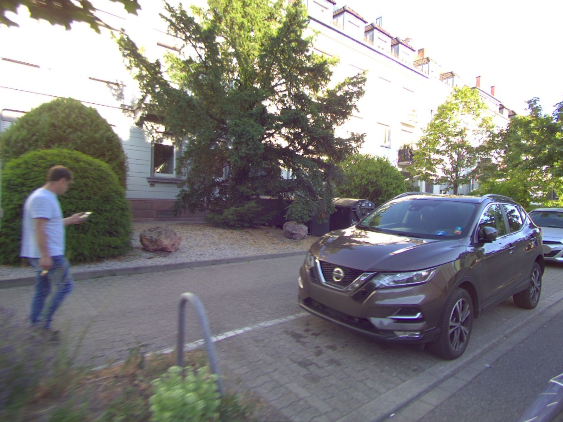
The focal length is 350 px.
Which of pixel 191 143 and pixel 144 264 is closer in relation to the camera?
pixel 144 264

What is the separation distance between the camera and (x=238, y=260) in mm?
7751

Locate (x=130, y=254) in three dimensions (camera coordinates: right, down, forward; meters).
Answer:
(-3.13, 0.86, 7.24)

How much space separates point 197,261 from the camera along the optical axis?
7107mm

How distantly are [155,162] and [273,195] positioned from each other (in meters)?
7.22

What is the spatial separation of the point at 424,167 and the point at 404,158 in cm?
271

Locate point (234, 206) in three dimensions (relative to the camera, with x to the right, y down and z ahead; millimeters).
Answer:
(-1540, -151, 11520)

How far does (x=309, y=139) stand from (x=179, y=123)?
12.1ft

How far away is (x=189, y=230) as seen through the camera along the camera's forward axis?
10.5 m

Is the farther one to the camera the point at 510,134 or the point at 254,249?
the point at 510,134

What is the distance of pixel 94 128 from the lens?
30.0ft

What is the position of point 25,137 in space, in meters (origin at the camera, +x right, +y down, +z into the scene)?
(-6.12, -1.70, 8.31)

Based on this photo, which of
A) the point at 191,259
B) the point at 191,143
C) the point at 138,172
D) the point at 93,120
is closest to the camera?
the point at 191,259

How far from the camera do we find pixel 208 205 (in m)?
13.5

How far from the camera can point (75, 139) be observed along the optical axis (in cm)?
862

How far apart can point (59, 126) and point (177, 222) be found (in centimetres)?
534

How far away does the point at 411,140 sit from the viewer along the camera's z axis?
2643cm

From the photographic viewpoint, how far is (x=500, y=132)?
20.4 m

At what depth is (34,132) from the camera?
851 cm

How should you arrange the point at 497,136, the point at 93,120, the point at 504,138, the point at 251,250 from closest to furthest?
the point at 251,250, the point at 93,120, the point at 504,138, the point at 497,136

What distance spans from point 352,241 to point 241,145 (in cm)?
535

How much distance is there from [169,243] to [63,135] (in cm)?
401

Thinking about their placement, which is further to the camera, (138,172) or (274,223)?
(138,172)
